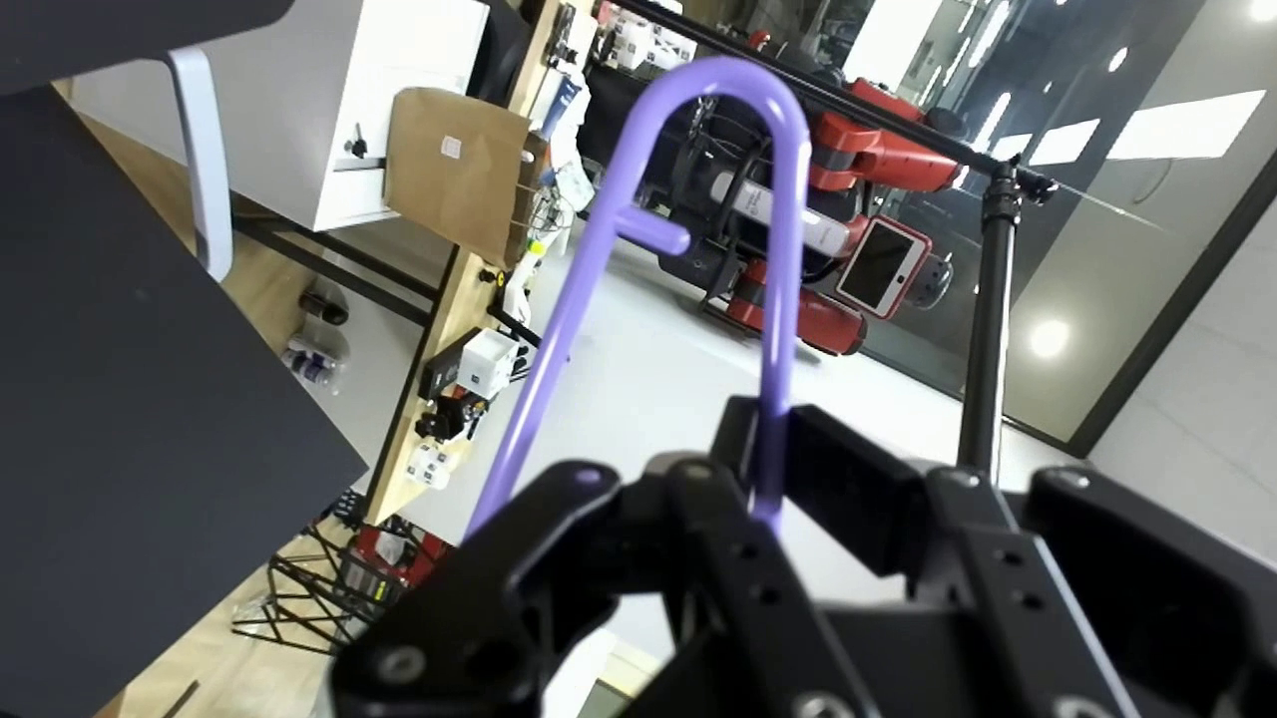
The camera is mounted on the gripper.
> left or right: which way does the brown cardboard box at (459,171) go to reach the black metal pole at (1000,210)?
right
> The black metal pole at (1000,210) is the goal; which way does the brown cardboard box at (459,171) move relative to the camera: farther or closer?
closer
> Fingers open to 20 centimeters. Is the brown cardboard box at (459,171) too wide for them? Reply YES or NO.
YES
